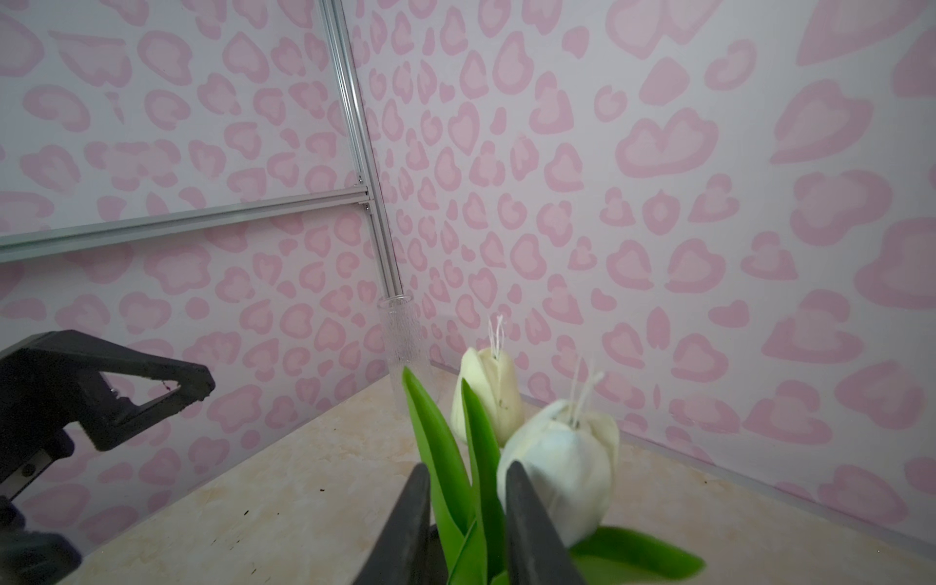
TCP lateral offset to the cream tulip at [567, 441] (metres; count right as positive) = +0.030
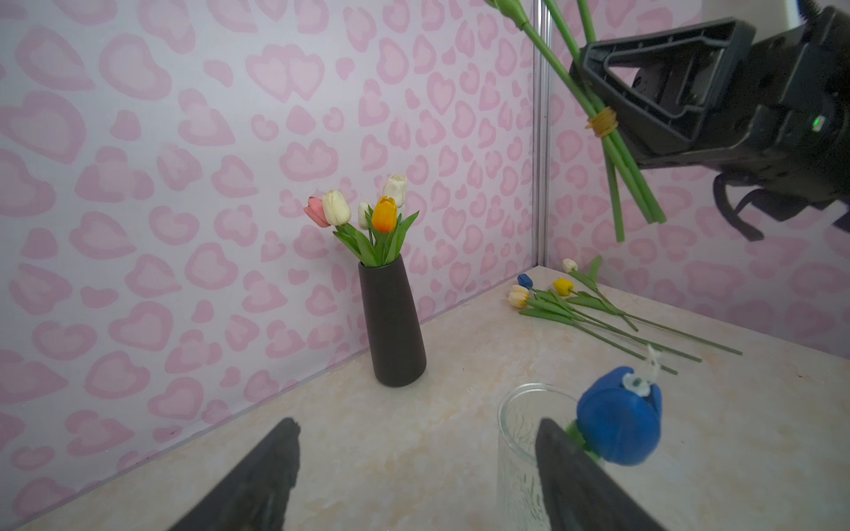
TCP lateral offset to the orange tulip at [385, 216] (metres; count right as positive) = -0.031
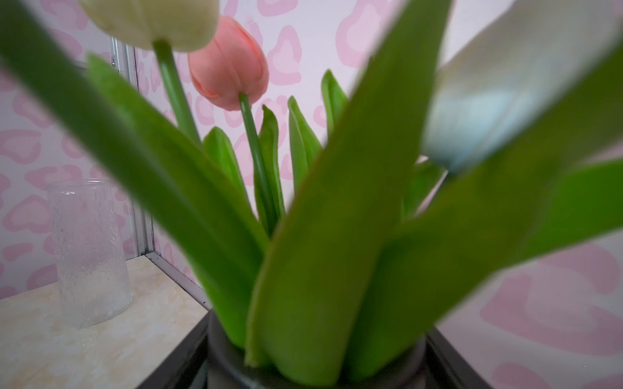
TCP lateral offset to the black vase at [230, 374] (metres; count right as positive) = -0.020
